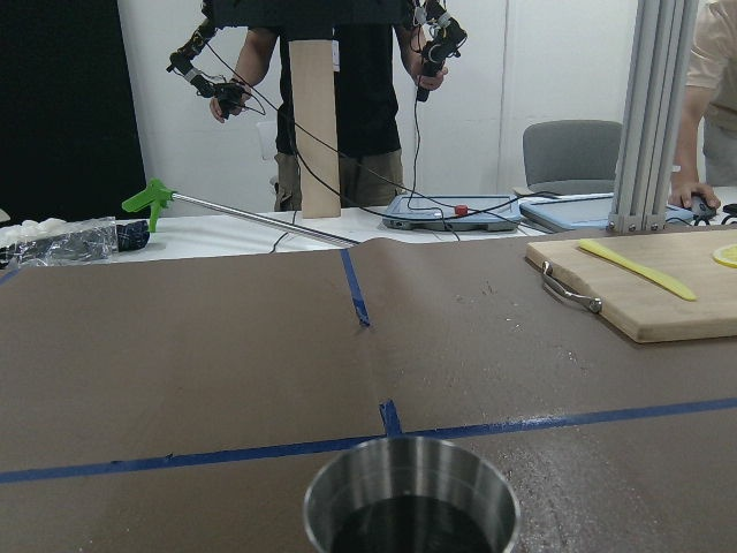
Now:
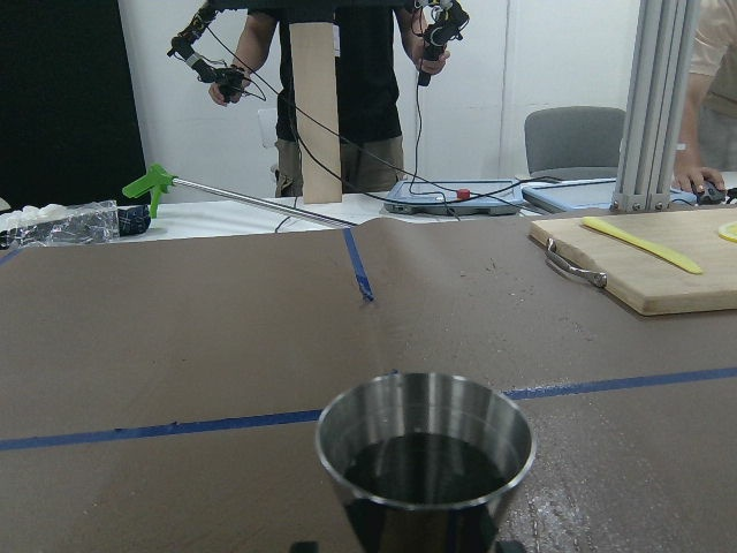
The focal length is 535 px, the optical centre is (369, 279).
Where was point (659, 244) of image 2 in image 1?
[654, 268]
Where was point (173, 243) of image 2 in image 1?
[171, 263]
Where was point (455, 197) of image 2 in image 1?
[453, 213]
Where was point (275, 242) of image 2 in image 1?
[273, 263]
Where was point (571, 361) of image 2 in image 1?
[566, 391]
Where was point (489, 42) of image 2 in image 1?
[488, 55]
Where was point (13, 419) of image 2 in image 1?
[10, 451]
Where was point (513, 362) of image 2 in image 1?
[507, 392]
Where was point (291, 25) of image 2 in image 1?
[291, 43]
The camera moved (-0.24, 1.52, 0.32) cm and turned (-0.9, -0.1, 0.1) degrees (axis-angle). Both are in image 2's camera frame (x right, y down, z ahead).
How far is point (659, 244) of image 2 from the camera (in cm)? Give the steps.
Same point in image 1: (654, 268)
Lens distortion: small
Corrected for the turn = (654, 268) rotated by (0.9, 0.1, -0.1) degrees = (655, 259)
Shift in y = 259 - 244 = 15 px
Pixels from centre = 259 - 279 = -20 px
Depth = (focal length * move down - pixels from centre * move ahead) / shift = (535 * 1.52 - (-20) * 0.32) / 15 = (813.2 - (-6.4)) / 15 = 819.6 / 15 = 54.6 cm
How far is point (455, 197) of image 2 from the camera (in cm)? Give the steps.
Same point in image 1: (453, 213)
Lens distortion: small
Corrected for the turn = (453, 213) rotated by (0.9, 0.1, -0.1) degrees = (454, 204)
Shift in y = 204 - 197 = 7 px, too small to triangulate
Depth ≈ 116.5 cm
